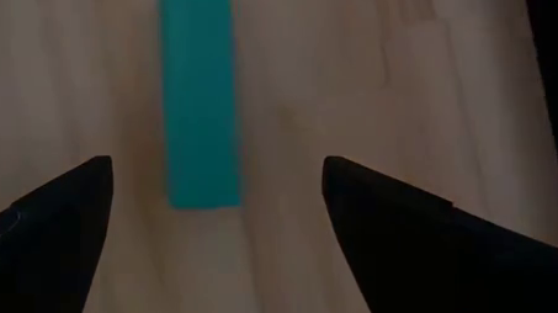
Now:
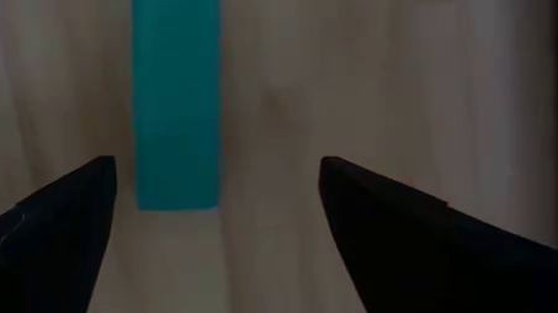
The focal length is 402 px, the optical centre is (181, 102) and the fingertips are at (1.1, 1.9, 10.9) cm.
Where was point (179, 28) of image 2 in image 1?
[200, 55]
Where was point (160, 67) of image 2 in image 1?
[185, 87]
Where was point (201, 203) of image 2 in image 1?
[222, 202]
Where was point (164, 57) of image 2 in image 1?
[188, 79]
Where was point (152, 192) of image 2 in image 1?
[179, 193]
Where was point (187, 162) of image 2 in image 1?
[209, 164]
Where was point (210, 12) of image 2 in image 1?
[225, 40]
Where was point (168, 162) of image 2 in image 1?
[193, 165]
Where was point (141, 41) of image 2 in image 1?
[169, 67]
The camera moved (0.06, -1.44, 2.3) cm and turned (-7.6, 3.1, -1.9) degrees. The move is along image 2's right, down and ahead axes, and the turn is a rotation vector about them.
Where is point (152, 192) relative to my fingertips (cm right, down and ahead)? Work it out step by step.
Same point in image 1: (179, 193)
Lens distortion: small
Without the rotation = (179, 193) rotated by (7.6, -3.1, 1.9) degrees = (155, 138)
Parallax in y = 138 - 192 = -54 px
Pixels from centre = 138 - 102 = 36 px
Depth = (focal length * move down - pixels from centre * move ahead) / parallax = (402 * (-1.44) - 36 * 2.3) / (-54) = (-578.88 - 82.8) / (-54) = -661.68 / (-54) = 12.3 cm
Right of the camera = (x - centre x) * depth / focal length = (152 - 181) * 12.3 / 402 = -0.9 cm
Down from the camera = (y - centre y) * depth / focal length = (192 - 102) * 12.3 / 402 = 2.8 cm
From the fingertips = (right, down, depth) - fingertips = (-0.9, 2.8, 12.3) - (1.1, 1.9, 10.9) = (-2.0, 0.9, 1.4) cm
If I closed now, would that point be between the fingertips? maybe
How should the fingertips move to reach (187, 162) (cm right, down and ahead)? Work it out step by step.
Same point in image 1: (209, 164)
Lens distortion: small
Without the rotation = (209, 164) rotated by (7.6, -3.1, 1.9) degrees = (186, 111)
Parallax in y = 111 - 162 = -51 px
Pixels from centre = 111 - 102 = 9 px
Depth = (focal length * move down - pixels from centre * move ahead) / parallax = (402 * (-1.44) - 9 * 2.3) / (-51) = (-578.88 - 20.7) / (-51) = -599.58 / (-51) = 11.8 cm
Right of the camera = (x - centre x) * depth / focal length = (187 - 181) * 11.8 / 402 = 0.2 cm
Down from the camera = (y - centre y) * depth / focal length = (162 - 102) * 11.8 / 402 = 1.8 cm
From the fingertips = (right, down, depth) - fingertips = (0.2, 1.8, 11.8) - (1.1, 1.9, 10.9) = (-0.9, -0.1, 0.9) cm
If I closed now, would that point be between the fingertips? maybe
